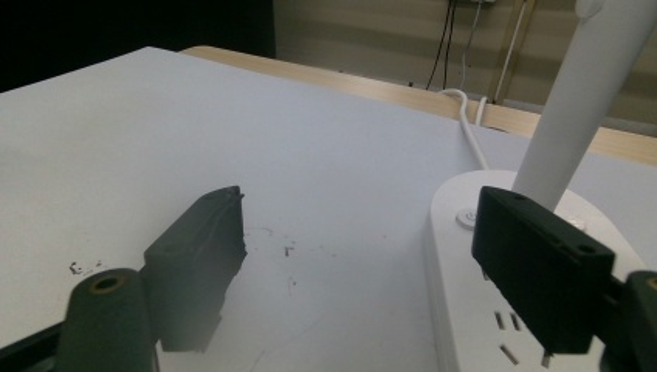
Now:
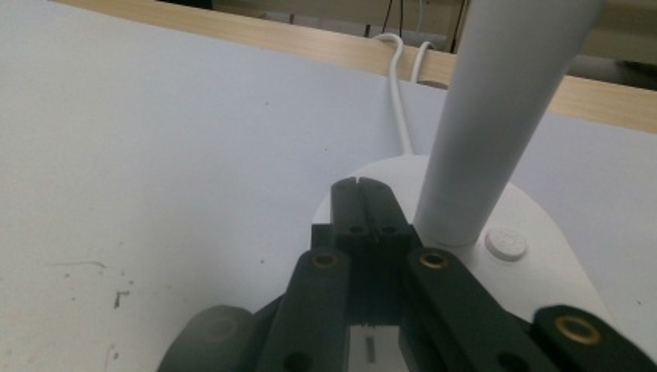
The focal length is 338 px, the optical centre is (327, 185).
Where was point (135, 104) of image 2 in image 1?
[266, 129]
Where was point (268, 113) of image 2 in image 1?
[370, 141]
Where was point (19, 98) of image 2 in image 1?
[181, 121]
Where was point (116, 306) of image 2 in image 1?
[287, 255]
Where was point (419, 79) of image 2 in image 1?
[481, 124]
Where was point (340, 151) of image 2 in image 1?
[429, 169]
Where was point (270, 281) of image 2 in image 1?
[393, 248]
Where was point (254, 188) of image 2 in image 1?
[369, 190]
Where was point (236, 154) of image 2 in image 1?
[351, 167]
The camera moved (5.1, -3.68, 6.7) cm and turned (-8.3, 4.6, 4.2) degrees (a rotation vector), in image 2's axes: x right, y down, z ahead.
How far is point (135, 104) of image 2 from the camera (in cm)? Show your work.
In image 1: (266, 129)
Lens distortion: small
Without the rotation = (266, 129) rotated by (8.3, -4.6, -4.2) degrees = (229, 82)
Shift in x = 229 − 135 = 94 px
Pixels from centre = 229 − 327 = -98 px
Depth = (focal length × move right − pixels from centre × move ahead) / shift = (338 × 5.1 − (-98) × 6.7) / 94 = (1723.8 − (-656.6)) / 94 = 2380.4 / 94 = 25.3 cm
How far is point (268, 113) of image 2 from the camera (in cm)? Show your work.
In image 1: (370, 141)
Lens distortion: small
Without the rotation = (370, 141) rotated by (8.3, -4.6, -4.2) degrees = (338, 88)
Shift in x = 338 − 268 = 70 px
Pixels from centre = 338 − 327 = 11 px
Depth = (focal length × move right − pixels from centre × move ahead) / shift = (338 × 5.1 − 11 × 6.7) / 70 = (1723.8 − 73.7) / 70 = 1650.1 / 70 = 23.6 cm
